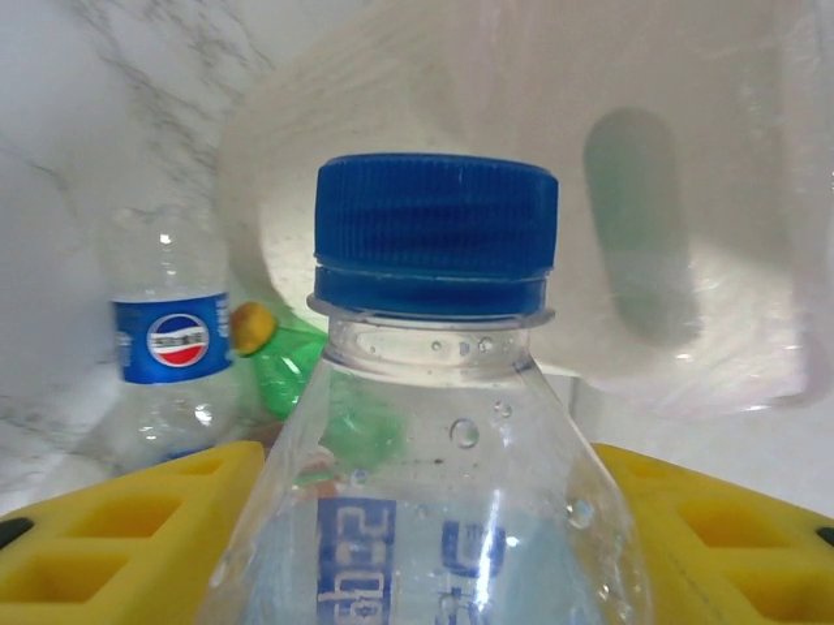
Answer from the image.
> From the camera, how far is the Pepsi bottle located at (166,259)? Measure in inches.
Approx. 9.8 in
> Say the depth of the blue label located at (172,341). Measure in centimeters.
Approx. 25.0 cm
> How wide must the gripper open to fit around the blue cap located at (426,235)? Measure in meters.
Approx. 0.025 m
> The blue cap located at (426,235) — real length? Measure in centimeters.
Approx. 4.0 cm
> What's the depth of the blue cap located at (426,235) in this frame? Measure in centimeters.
Approx. 7.8 cm
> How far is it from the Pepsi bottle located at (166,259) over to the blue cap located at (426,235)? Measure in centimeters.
Approx. 21.2 cm
